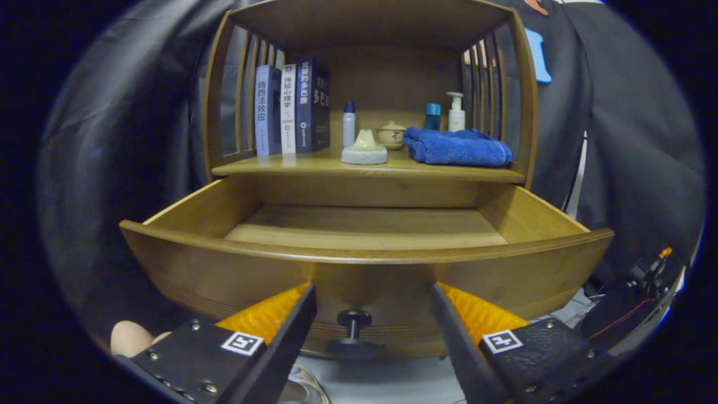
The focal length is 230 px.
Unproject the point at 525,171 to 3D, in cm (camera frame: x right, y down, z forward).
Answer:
(26.7, -5.7, 29.5)

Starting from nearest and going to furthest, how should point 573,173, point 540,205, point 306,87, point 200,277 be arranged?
point 200,277, point 540,205, point 306,87, point 573,173

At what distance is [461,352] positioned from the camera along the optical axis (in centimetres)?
7.2

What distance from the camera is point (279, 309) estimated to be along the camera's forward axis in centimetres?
10.9

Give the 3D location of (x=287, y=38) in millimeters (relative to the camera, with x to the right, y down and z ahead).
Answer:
(-206, -501, 435)

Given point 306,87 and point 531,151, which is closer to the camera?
point 531,151

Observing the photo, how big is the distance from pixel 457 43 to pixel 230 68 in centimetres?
74.1

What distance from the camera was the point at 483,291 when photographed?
142 mm

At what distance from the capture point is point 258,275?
0.15 m

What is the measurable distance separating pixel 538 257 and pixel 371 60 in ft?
2.19

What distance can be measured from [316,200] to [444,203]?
10.50 inches

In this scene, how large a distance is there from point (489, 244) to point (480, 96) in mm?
394

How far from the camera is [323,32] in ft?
1.39

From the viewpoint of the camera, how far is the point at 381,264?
0.13 meters

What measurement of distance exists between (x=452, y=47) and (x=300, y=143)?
528mm

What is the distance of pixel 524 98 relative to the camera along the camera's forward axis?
10.22 inches

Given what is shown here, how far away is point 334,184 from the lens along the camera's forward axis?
452mm

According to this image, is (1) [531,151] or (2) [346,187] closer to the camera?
(1) [531,151]

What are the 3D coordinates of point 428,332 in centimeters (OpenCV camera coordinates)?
(5.6, 12.7, 15.8)

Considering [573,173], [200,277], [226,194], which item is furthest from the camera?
[573,173]

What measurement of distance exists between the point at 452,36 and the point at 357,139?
43.4 cm

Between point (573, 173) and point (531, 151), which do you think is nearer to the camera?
point (531, 151)

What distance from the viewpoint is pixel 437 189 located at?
439 mm
